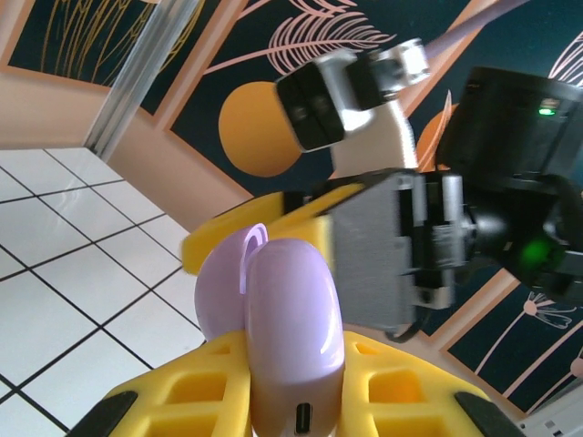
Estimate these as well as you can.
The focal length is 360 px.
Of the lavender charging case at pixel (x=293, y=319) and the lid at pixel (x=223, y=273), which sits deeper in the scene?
The lid

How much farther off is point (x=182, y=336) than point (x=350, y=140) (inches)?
9.9 inches

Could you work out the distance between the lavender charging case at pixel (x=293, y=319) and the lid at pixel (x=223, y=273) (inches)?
1.2 inches

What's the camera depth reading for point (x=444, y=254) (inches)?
5.9 inches

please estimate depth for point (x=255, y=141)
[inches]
27.1 inches

